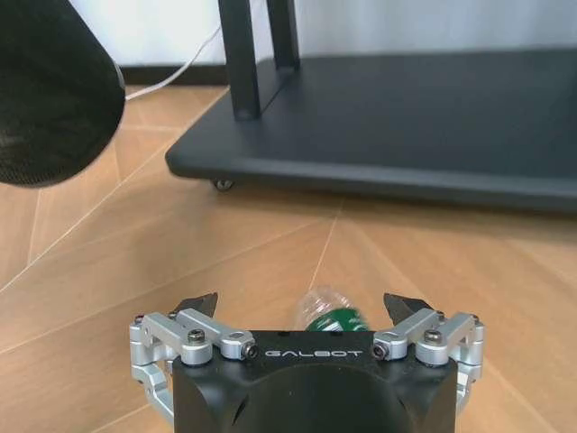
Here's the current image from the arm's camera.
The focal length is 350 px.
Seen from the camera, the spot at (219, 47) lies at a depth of 86.6 cm.
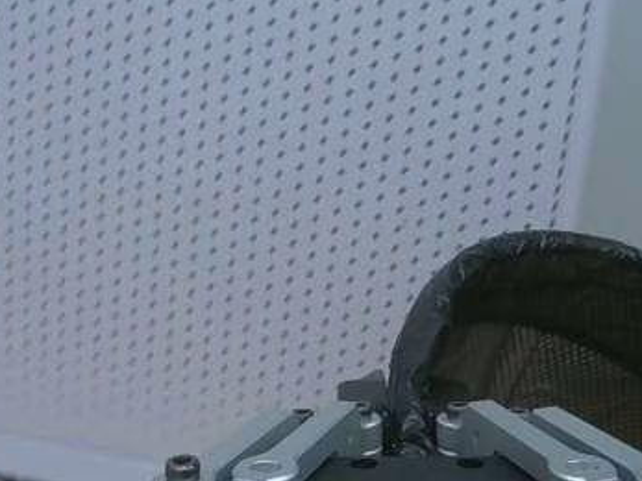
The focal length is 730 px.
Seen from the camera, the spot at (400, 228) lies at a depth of 59.2 cm.
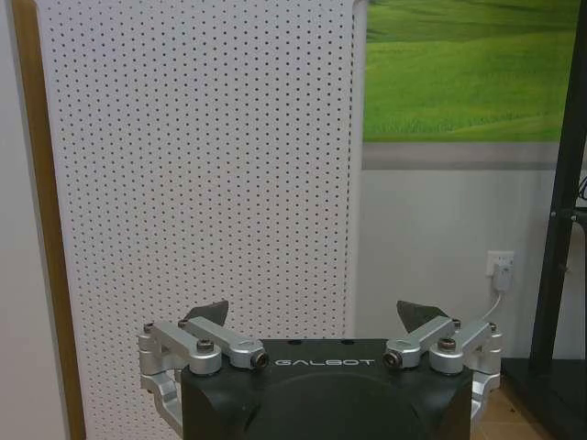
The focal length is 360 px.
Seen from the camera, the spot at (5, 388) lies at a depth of 76.3 cm.
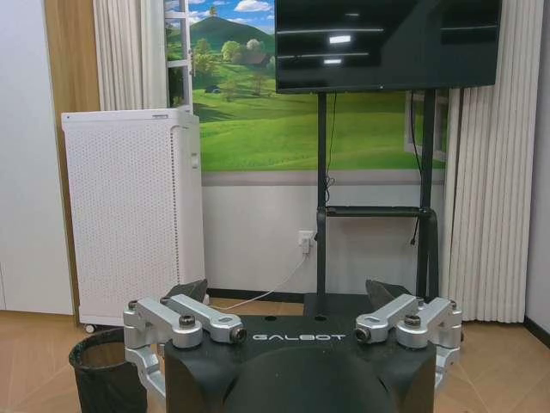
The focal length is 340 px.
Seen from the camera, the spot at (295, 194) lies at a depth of 191.0 cm.
